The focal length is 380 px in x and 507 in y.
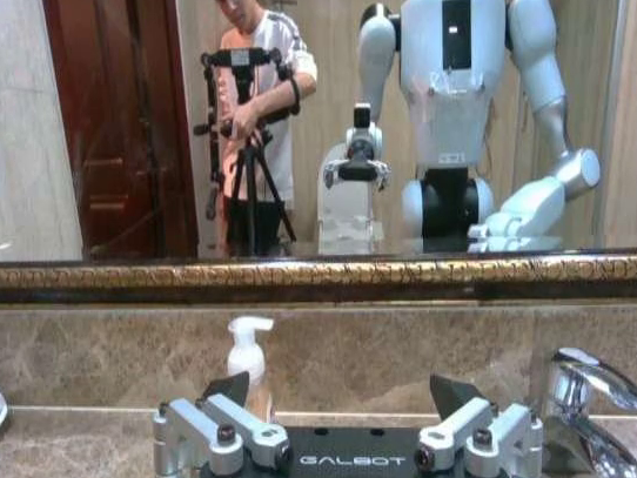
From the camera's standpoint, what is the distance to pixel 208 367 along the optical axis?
1.766ft

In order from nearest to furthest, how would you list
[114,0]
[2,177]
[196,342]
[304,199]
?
[196,342] → [2,177] → [114,0] → [304,199]

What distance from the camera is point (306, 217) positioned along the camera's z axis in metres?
2.47

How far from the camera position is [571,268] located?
0.51m

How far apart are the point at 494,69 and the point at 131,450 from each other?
1.01 m

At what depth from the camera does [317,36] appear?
8.237 feet

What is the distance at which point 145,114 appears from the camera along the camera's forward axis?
162.0 cm

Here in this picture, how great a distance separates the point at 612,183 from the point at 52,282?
221.7cm

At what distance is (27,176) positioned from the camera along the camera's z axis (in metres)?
0.90

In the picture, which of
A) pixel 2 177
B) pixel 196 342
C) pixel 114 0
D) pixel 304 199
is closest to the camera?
pixel 196 342

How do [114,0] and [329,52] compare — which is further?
[329,52]

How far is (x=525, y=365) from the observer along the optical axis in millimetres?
539

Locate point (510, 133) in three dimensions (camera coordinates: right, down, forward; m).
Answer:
(1.213, -0.500, 2.435)

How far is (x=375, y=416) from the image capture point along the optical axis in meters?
0.57

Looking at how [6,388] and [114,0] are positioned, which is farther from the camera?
[114,0]

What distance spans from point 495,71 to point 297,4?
1.78 metres

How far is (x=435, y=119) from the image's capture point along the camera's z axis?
3.343ft

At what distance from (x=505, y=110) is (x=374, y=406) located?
2.30 metres

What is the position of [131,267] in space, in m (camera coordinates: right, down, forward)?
(-0.270, 0.031, 0.545)

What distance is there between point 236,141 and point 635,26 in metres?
1.80

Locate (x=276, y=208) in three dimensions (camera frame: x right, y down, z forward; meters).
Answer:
(-0.172, -0.088, 1.528)

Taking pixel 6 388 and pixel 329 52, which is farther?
pixel 329 52

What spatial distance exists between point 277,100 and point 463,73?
62.2cm
